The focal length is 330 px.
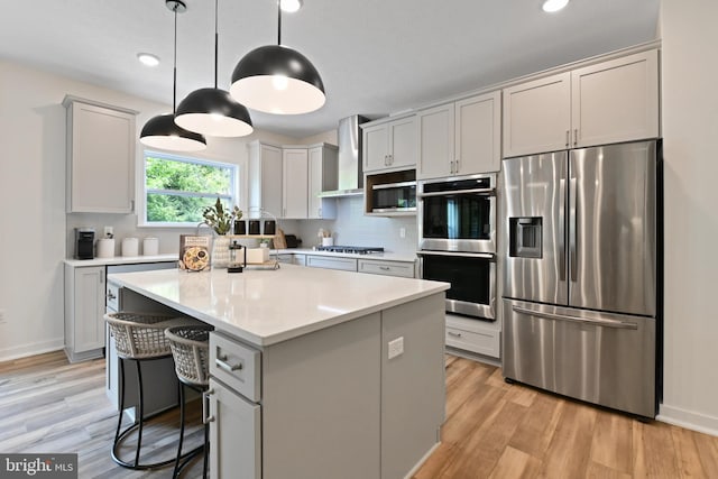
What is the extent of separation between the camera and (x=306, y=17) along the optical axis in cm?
240

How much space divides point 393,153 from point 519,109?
1.43m

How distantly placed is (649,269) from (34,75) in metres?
5.36

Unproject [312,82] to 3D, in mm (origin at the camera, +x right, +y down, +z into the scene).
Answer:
(-210, -708, 1495)

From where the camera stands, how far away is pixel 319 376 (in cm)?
118

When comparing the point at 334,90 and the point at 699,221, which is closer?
the point at 699,221

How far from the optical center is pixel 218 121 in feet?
6.70

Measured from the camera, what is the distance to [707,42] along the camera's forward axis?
2.01m

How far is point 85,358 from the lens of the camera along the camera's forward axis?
3.12 meters

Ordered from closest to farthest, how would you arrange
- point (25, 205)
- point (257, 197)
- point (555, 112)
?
point (555, 112)
point (25, 205)
point (257, 197)

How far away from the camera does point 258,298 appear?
1.48m

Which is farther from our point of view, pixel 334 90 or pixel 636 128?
pixel 334 90

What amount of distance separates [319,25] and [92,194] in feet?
8.94

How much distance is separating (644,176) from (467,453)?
1.99 m

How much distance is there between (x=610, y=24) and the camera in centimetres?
241

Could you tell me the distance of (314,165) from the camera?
192 inches

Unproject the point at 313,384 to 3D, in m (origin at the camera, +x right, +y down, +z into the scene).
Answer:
(-0.16, 0.51, 1.16)

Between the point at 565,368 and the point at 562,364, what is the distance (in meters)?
0.03

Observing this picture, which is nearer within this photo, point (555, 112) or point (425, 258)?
point (555, 112)

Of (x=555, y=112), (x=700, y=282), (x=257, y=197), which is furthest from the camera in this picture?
(x=257, y=197)

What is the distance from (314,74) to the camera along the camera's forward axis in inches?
59.7

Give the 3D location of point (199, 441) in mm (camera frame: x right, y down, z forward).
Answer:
(-927, 1171, 1924)

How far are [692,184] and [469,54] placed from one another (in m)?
1.87
